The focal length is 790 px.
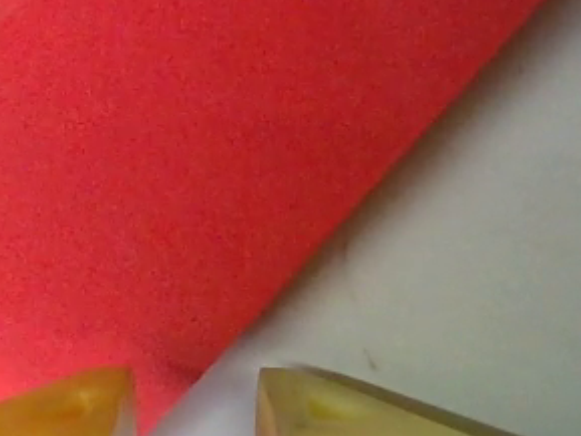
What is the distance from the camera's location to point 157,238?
93 mm

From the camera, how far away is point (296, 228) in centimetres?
8.4

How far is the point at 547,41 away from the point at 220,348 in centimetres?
5.4

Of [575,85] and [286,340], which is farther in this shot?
[286,340]

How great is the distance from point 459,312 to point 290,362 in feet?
0.086

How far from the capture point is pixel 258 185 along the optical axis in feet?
0.276

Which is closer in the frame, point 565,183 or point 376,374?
point 565,183

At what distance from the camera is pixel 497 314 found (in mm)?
78

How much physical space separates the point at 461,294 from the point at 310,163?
1.9cm

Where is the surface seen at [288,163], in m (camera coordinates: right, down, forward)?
(0.000, -0.006, 0.081)

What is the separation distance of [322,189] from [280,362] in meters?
0.028

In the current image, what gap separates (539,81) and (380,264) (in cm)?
2.6

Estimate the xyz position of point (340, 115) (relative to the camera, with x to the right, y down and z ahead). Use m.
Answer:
(0.005, -0.010, 0.076)

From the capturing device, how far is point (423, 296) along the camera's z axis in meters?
0.082

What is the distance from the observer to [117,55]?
0.085 metres

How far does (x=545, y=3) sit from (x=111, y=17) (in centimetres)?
4.5

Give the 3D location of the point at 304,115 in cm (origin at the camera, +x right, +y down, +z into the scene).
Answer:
(0.1, -1.0, 7.8)

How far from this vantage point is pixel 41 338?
10.9cm

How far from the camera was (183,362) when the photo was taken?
0.101 metres

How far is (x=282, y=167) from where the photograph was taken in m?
0.082

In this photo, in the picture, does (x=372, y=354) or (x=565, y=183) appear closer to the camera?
(x=565, y=183)
